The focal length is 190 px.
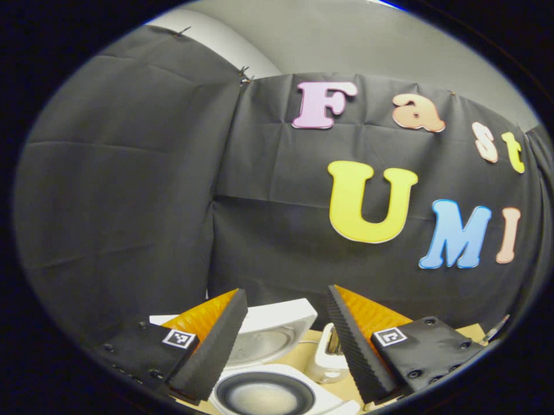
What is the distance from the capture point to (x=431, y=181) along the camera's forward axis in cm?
53.8

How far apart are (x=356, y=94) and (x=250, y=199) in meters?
0.775

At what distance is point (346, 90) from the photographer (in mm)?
679

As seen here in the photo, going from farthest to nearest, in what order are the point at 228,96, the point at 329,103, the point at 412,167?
the point at 228,96
the point at 329,103
the point at 412,167

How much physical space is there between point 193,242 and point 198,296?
1.115 feet

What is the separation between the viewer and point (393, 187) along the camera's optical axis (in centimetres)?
60.1

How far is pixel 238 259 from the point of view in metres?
0.826

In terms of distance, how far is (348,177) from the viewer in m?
0.670

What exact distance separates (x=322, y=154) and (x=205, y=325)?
2.480ft

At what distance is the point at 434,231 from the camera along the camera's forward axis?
1.713ft

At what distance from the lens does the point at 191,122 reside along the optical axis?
0.681 meters

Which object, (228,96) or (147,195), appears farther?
(228,96)

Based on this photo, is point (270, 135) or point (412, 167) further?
point (270, 135)

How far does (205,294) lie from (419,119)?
144.3 centimetres

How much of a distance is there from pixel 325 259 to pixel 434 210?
0.506 m

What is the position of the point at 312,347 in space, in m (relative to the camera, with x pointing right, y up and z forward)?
(0.136, -0.642, 0.527)

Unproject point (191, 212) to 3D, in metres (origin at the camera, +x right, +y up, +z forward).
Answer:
(-0.382, -0.023, 0.758)

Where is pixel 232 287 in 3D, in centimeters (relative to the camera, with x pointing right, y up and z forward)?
(-23.0, -46.4, 84.4)

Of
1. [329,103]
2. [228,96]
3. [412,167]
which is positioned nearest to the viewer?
[412,167]

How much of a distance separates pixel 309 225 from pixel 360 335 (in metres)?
0.661

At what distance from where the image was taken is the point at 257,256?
793mm

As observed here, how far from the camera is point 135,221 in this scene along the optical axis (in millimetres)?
541
